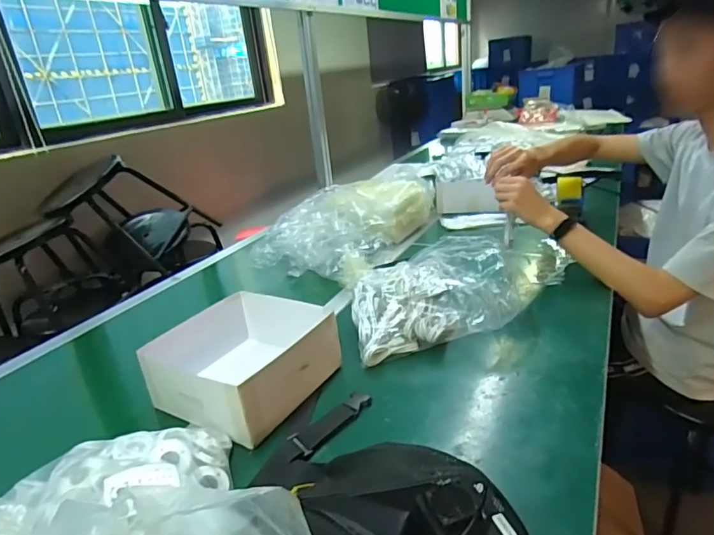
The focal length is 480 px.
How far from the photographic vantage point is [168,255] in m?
1.819

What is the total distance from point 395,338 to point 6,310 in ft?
5.070

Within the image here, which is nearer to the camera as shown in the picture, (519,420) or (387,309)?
(519,420)

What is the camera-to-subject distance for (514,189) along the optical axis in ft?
3.162

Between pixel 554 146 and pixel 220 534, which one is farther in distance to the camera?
pixel 554 146

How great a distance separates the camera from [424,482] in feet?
1.534

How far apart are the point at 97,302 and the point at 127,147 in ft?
2.491

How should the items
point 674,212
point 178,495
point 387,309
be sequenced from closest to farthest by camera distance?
point 178,495 < point 387,309 < point 674,212

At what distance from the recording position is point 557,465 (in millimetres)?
530

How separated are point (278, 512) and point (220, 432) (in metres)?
0.227

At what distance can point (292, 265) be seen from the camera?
114.3 cm

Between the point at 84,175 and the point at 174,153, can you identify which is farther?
the point at 174,153

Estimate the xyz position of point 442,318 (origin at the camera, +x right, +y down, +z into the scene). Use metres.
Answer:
(0.142, 0.085, 0.797)

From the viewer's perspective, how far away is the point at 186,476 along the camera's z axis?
19.98 inches

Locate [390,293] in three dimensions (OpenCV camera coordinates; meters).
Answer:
(0.054, 0.043, 0.781)

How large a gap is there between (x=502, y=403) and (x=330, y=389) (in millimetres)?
241

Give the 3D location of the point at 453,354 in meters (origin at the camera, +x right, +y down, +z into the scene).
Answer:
(0.155, 0.142, 0.777)

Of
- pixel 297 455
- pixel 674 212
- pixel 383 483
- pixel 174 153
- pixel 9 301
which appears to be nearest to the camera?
pixel 383 483

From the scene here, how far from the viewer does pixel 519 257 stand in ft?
3.477

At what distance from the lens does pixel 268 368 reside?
0.603 m

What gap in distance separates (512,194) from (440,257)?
8.49 inches

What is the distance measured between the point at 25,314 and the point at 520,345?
5.456 feet

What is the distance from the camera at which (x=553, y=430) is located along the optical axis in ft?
1.898
